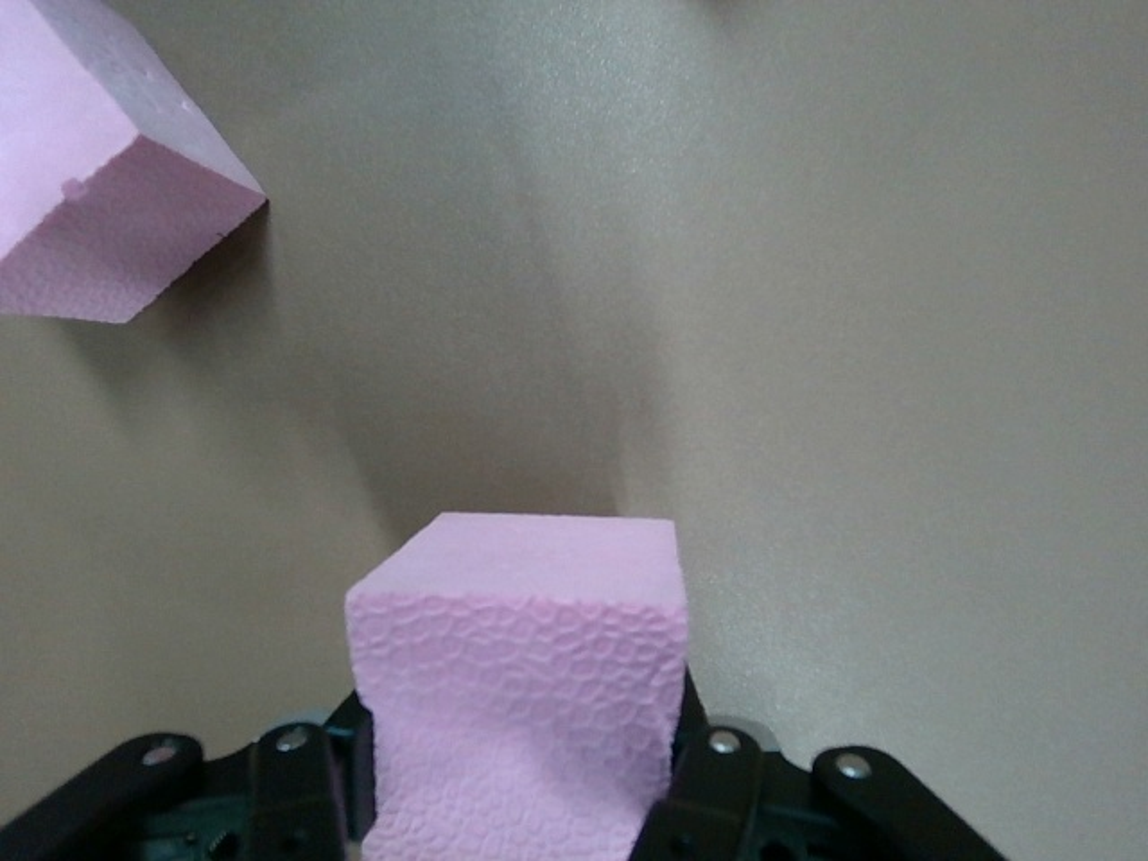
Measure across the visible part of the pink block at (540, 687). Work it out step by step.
Real span ≈ 5.6 cm
Edge pixels: (357, 687), (680, 687)
Apparent span = 680 - 357 = 323 px
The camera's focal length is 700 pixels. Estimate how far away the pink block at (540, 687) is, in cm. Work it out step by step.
Depth = focal length · real span / apparent span = 700 · 5.6 / 323 = 12.1 cm
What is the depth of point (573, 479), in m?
0.211
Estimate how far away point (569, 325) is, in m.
0.206
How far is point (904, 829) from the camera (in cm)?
9.3
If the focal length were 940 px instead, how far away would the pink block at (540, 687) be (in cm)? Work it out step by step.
Depth = focal length · real span / apparent span = 940 · 5.6 / 323 = 16.3 cm
